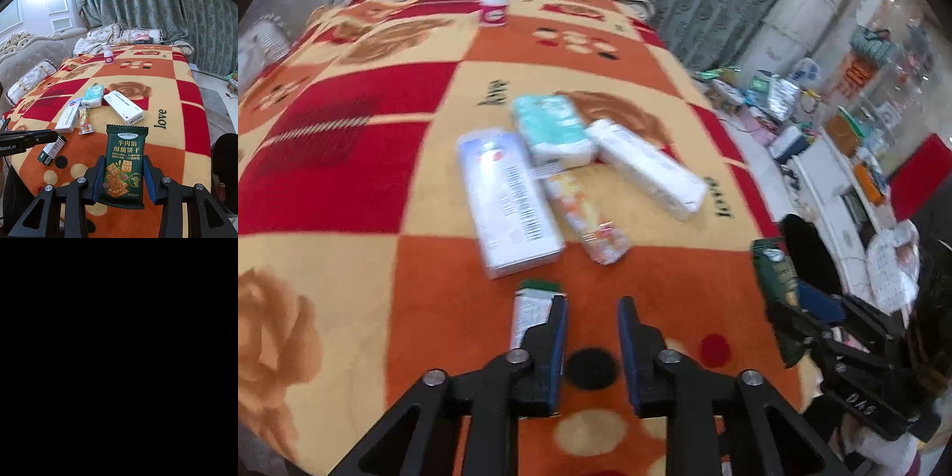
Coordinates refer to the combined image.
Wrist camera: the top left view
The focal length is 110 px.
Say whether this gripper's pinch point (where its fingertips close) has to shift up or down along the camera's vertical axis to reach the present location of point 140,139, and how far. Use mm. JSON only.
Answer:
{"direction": "up", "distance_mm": 28}

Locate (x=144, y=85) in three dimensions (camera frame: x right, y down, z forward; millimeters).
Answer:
(76, -101, 322)

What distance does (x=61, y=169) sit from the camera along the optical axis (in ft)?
0.57

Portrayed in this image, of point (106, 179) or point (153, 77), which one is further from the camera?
point (153, 77)

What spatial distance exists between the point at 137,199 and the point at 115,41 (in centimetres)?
185.3

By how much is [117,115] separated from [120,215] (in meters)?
0.19

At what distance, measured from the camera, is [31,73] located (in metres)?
0.83

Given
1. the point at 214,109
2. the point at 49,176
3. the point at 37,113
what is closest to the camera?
the point at 49,176

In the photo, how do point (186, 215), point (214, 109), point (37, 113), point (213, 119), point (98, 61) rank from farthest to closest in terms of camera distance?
point (214, 109) > point (213, 119) > point (98, 61) > point (37, 113) > point (186, 215)

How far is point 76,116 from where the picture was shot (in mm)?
260

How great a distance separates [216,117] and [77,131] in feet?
3.59

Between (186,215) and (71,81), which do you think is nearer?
(186,215)

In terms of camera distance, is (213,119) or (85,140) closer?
(85,140)

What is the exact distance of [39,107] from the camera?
37.2cm

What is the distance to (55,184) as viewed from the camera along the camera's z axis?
153 mm

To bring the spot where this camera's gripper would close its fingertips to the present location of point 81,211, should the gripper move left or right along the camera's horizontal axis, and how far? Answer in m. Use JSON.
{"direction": "left", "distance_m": 0.025}

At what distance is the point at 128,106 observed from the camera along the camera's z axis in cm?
23.3

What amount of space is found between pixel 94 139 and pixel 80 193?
0.509 feet

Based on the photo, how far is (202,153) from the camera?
14.9 centimetres

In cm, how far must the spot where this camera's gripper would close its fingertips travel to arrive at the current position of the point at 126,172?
2.7

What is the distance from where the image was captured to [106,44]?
1489mm

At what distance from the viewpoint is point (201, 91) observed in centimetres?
103.3

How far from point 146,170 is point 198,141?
0.14 m

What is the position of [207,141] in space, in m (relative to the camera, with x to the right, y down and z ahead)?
(0.168, 0.039, 0.162)

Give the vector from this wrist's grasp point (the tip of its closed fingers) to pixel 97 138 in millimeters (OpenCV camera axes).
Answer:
(-46, -12, 89)

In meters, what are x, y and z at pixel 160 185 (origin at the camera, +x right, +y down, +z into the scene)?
(0.030, 0.047, 0.067)

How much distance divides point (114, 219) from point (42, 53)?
159.4 cm
